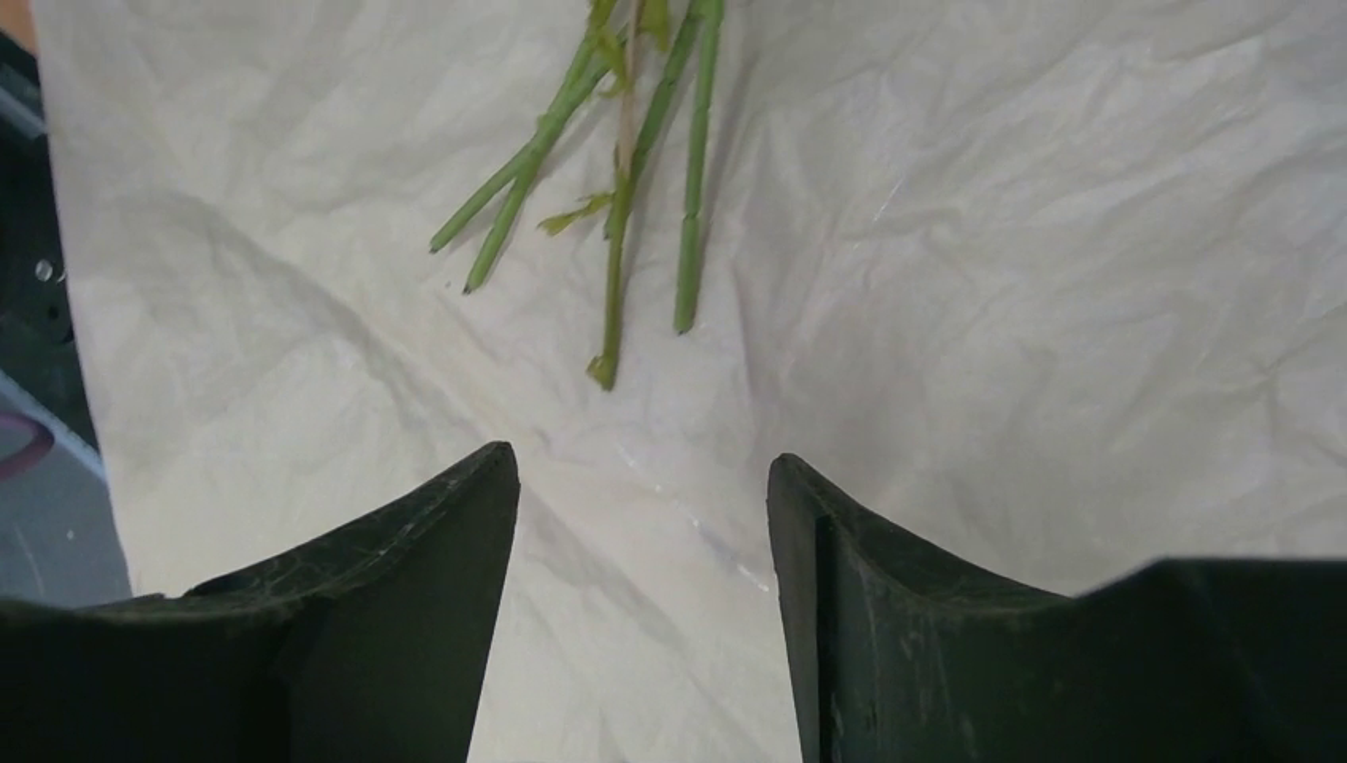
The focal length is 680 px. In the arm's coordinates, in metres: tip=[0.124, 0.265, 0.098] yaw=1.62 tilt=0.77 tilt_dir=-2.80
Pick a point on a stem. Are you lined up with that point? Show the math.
Stem: pixel (685, 286)
Where the gripper would land if it went straight down: (717, 396)
Error right in the picture ≈ -0.009 m
Error up in the picture ≈ 0.035 m
Picture right, in the arm's axes = (cos(yaw), sin(yaw)) = (cos(1.62), sin(1.62)) = (-0.049, 0.999)
Picture up, in the arm's axes = (-sin(yaw), cos(yaw)) = (-0.999, -0.049)
Move = error right × picture right + error up × picture up = -0.009 × (-0.049, 0.999) + 0.035 × (-0.999, -0.049) = (-0.035, -0.011) m
New position = tip + move = (0.124, 0.265) + (-0.035, -0.011) = (0.089, 0.254) m
Distance to move = √((-0.035)² + (-0.011)²) = 0.037 m
Lined up (within 0.02 m)? 0.037 ≥ 0.02, so no
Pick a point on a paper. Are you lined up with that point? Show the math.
Paper: pixel (1022, 325)
Where the gripper would land if it went straight down: (717, 396)
Error right in the picture ≈ 0.090 m
Error up in the picture ≈ 0.025 m
Picture right, in the arm's axes = (cos(yaw), sin(yaw)) = (cos(1.62), sin(1.62)) = (-0.049, 0.999)
Picture up, in the arm's axes = (-sin(yaw), cos(yaw)) = (-0.999, -0.049)
Move = error right × picture right + error up × picture up = 0.090 × (-0.049, 0.999) + 0.025 × (-0.999, -0.049) = (-0.029, 0.089) m
New position = tip + move = (0.124, 0.265) + (-0.029, 0.089) = (0.095, 0.354) m
Distance to move = √((-0.029)² + 0.089²) = 0.094 m
Lined up (within 0.02 m)? 0.094 ≥ 0.02, so no
